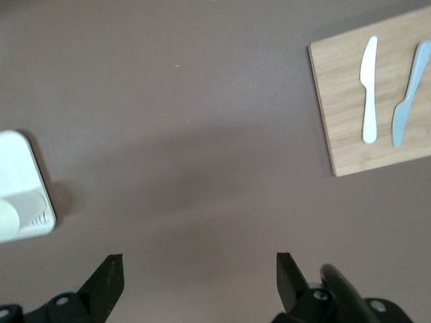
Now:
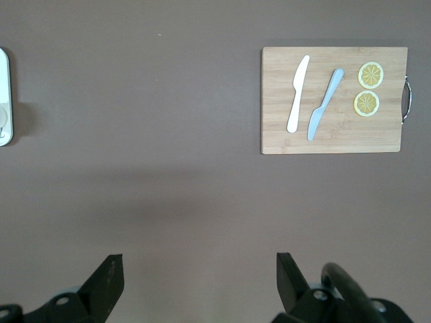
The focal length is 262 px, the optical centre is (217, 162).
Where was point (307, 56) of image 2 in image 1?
[373, 38]
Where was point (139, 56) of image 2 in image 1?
[160, 98]
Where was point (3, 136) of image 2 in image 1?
[47, 220]
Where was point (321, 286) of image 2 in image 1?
on the gripper
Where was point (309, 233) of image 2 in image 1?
[415, 257]
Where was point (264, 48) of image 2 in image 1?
[312, 45]
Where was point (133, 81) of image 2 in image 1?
[161, 128]
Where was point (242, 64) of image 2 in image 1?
[286, 73]
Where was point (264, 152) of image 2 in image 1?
[338, 174]
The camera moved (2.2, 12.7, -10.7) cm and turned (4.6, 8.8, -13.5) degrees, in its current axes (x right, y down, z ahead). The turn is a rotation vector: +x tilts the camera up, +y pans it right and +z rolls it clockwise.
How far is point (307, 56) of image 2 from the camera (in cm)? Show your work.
Match in image 1: (373, 38)
Lens distortion: small
With the camera's turn undone = (373, 38) rotated by (-4.6, -8.8, 13.5) degrees = (339, 102)
Shift in y = 102 - 56 = 46 px
Pixels from centre = 102 - 162 = -60 px
Depth = (focal length × move down - pixels from centre × move ahead) / shift = (262 × 12.7 - (-60) × (-10.7)) / 46 = (3327.4 - 642) / 46 = 2685.4 / 46 = 58.4 cm
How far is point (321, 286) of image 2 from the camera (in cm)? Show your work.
Match in image 1: it moves with the camera, so can't triangulate
Depth ≈ 11.7 cm
